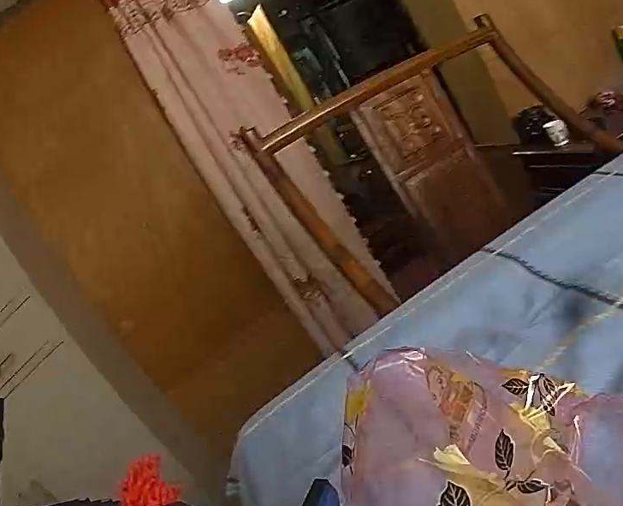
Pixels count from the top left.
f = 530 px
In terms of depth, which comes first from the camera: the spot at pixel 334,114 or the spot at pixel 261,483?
the spot at pixel 261,483
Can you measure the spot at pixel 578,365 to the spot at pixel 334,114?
approximately 0.71 meters
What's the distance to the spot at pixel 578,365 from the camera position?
approximately 0.29 meters
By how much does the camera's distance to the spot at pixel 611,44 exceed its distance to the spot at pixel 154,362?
approximately 0.32 meters
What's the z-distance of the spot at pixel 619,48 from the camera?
approximately 2.03 meters
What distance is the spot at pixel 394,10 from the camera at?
approximately 3.89 meters
